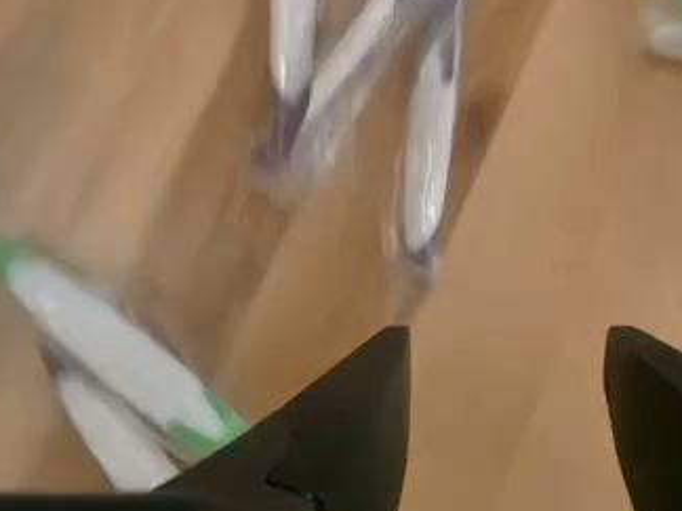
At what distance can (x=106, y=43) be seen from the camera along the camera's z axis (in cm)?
19.5

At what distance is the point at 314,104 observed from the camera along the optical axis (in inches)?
7.50

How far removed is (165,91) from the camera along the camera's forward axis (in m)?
0.195

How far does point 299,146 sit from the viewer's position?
0.195 meters

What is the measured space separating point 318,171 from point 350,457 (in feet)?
0.452

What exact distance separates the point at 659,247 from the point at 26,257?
0.595 feet

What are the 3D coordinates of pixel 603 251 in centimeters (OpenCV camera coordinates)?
(8.3, -0.1, 20.5)

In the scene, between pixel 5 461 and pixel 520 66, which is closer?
pixel 5 461

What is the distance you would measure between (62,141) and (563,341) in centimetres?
14.9

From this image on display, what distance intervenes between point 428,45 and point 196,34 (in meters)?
0.066

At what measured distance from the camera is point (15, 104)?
0.190m

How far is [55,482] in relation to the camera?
178 mm

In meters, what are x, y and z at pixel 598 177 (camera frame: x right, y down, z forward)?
(0.083, -0.025, 0.209)

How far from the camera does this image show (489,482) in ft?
0.624

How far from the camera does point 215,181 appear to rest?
19.3 cm

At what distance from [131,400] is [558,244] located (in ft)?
0.412

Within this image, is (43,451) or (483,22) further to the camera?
(483,22)

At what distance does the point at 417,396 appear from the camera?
19.2cm

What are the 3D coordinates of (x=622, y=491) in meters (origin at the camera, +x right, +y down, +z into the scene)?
(0.084, 0.071, 0.195)
